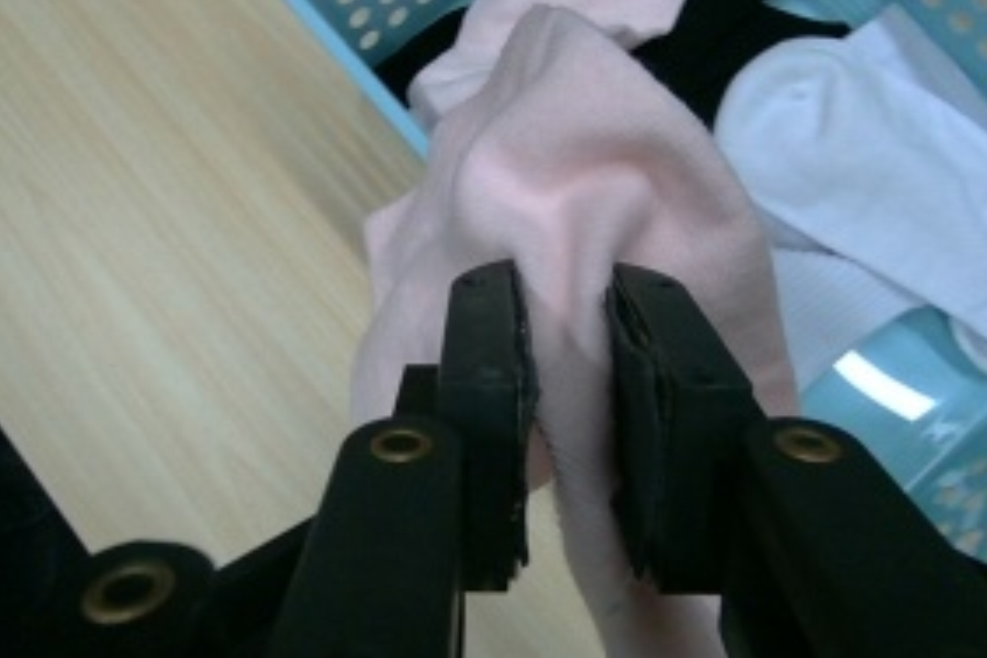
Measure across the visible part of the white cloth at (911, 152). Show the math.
Real span ~ 14.0 cm
Edge pixels: (869, 26), (985, 371)
Span in pixels = sqrt((985 - 869)**2 + (371 - 26)**2) = 364 px
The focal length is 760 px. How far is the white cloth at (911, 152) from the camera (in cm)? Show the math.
Distance from the camera = focal length * real span / span in pixels = 760 * 14.0 / 364 = 29.2 cm
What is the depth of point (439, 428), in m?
0.072
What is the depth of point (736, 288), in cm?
12.3
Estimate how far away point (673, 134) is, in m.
0.112
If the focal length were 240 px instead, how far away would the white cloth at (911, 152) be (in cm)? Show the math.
Distance from the camera = focal length * real span / span in pixels = 240 * 14.0 / 364 = 9.2 cm
